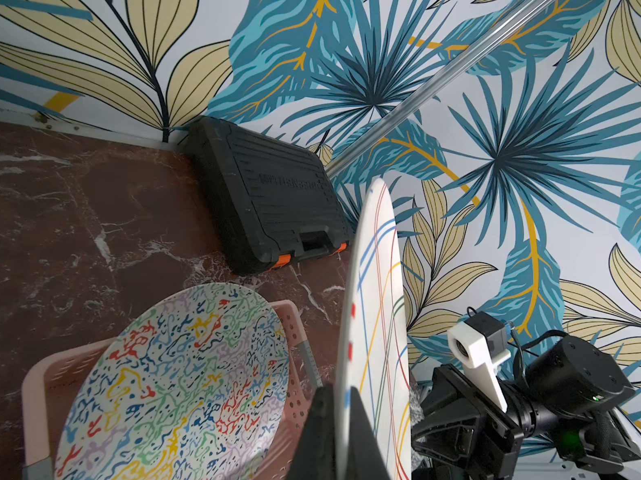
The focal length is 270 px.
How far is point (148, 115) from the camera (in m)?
0.445
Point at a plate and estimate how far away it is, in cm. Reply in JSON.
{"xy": [174, 417], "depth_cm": 28.5}
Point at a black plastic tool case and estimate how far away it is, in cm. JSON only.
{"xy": [266, 187], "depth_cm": 53.0}
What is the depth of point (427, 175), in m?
0.802
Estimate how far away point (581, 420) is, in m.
0.296
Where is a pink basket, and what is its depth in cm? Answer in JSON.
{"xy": [55, 378], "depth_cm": 22.3}
